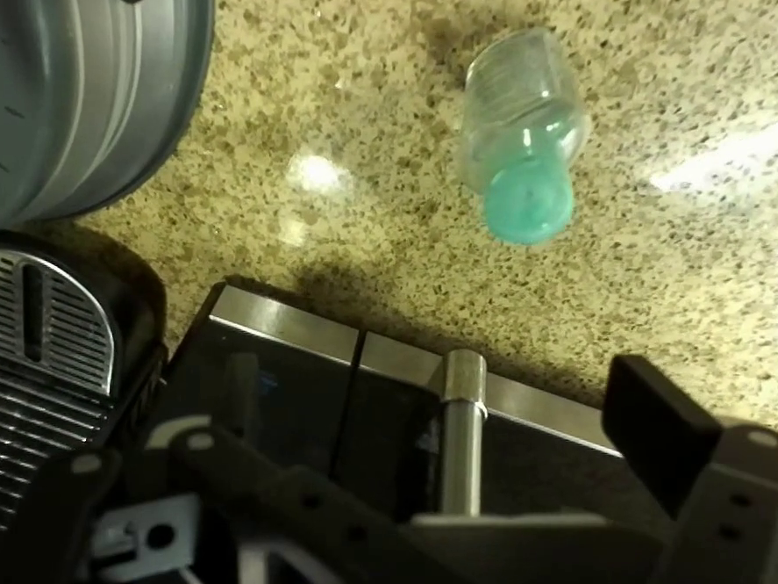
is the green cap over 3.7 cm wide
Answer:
No
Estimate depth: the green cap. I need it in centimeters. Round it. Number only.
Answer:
17
